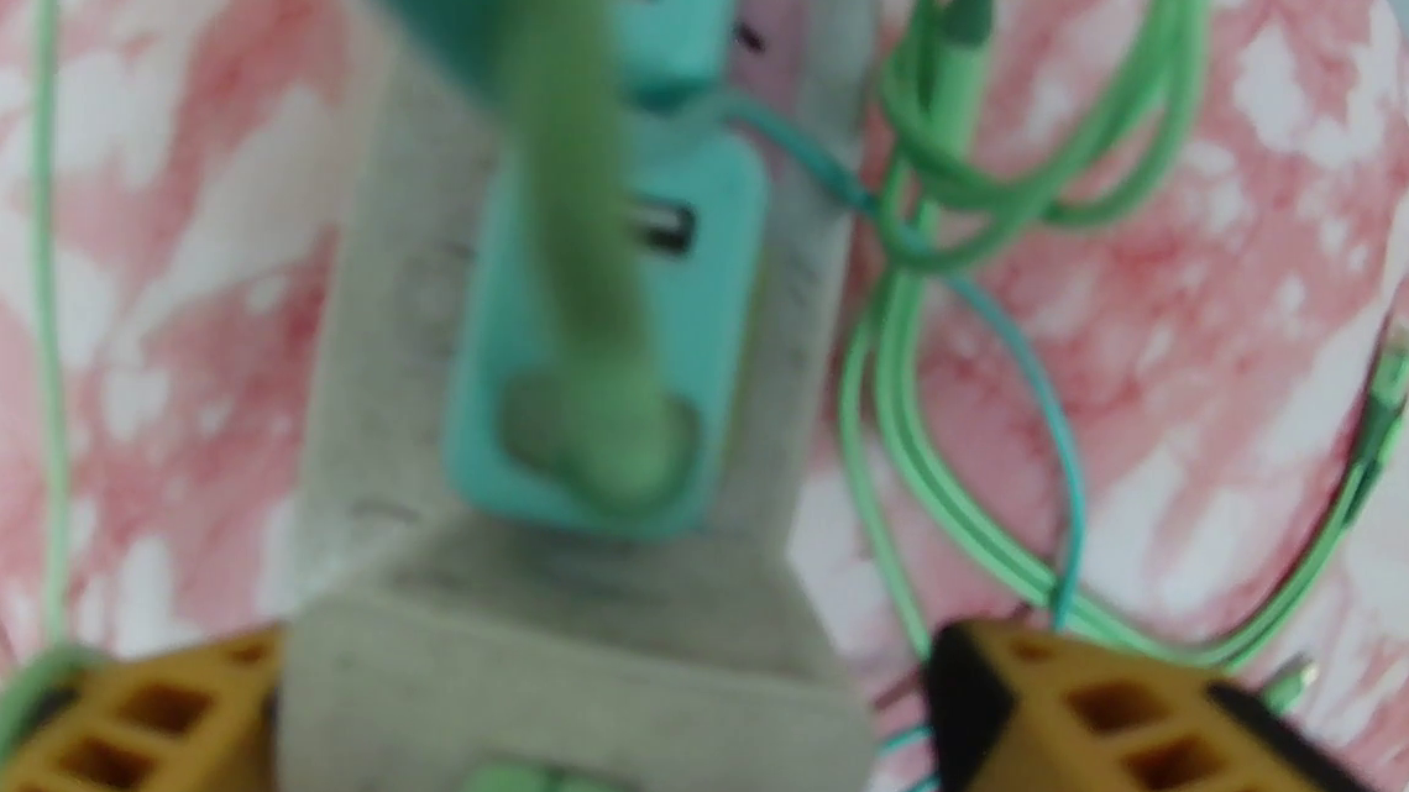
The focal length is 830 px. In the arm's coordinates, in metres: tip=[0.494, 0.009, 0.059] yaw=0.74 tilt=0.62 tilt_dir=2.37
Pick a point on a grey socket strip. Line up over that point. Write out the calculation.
Grey socket strip: at (591, 655)
Spot straight below the gripper: (659, 685)
Gap right in the picture ≈ -0.005 m
Gap up in the picture ≈ 0.014 m
Picture right, in the arm's axes = (cos(yaw), sin(yaw)) = (cos(0.74), sin(0.74)) = (0.738, 0.674)
Picture up, in the arm's axes = (-sin(yaw), cos(yaw)) = (-0.674, 0.738)
Move = gap right × picture right + gap up × picture up = -0.005 × (0.738, 0.674) + 0.014 × (-0.674, 0.738) = (-0.013, 0.007) m
Goal = tip + move = (0.494, 0.009) + (-0.013, 0.007) = (0.481, 0.016) m
Distance to move = √((-0.013)² + 0.007²) = 0.015 m
Lined up already (within 0.02 m)? 0.015 < 0.02, so yes
